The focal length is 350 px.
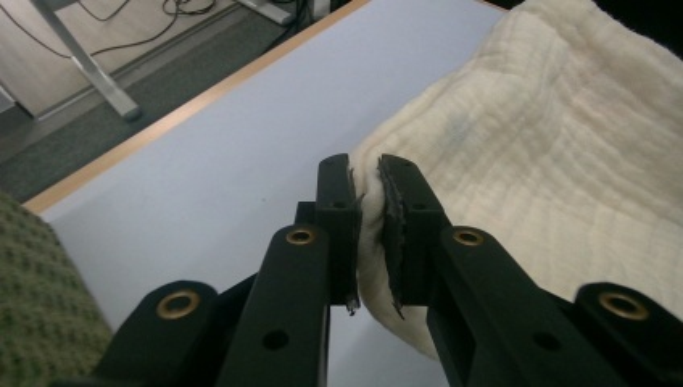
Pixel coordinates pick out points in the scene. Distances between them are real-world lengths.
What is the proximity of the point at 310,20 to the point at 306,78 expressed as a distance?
1356 millimetres

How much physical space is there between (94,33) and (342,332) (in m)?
1.94

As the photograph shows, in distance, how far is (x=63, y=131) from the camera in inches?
49.73

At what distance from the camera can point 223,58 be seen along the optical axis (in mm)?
1460

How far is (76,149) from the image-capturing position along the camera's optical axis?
1.21 m

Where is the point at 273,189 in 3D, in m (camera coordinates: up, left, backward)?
(0.004, 0.056, -0.288)

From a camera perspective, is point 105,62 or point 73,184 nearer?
point 73,184

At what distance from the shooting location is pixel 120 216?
282mm

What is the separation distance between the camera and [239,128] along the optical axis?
327 mm

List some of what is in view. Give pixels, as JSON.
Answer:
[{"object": "cloth", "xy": [548, 152]}]

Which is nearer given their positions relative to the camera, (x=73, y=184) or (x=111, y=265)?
(x=111, y=265)

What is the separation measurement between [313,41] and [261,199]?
20.8cm

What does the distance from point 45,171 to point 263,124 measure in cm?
124.4

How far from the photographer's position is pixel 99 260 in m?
0.26

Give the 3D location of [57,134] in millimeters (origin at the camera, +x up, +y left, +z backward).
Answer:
(214, 1030, -1254)

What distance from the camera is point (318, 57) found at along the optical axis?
376mm

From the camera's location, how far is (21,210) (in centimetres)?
24.7

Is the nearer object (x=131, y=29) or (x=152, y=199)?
(x=152, y=199)
